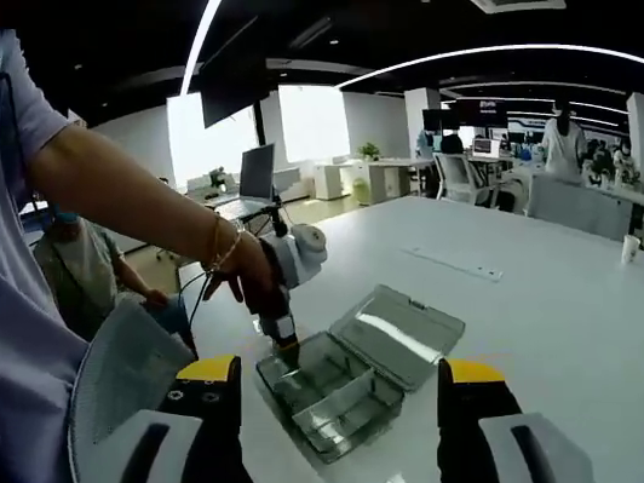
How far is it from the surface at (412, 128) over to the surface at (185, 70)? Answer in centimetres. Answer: about 527.9 centimetres
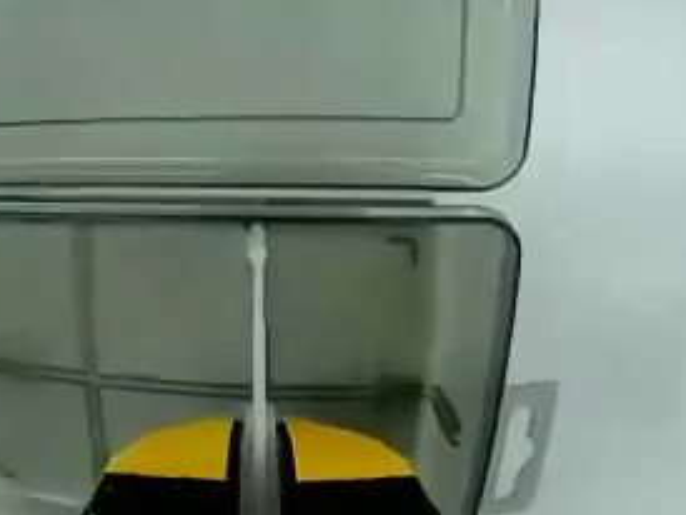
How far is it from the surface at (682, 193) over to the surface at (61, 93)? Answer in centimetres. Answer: about 18.7 centimetres
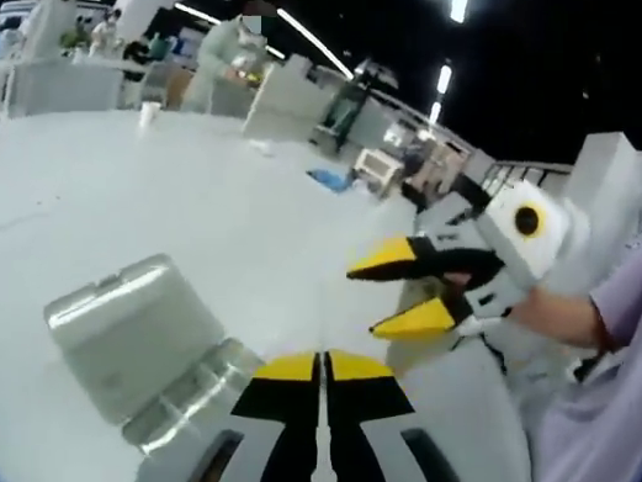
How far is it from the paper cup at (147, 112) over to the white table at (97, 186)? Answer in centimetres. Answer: about 47.8 centimetres
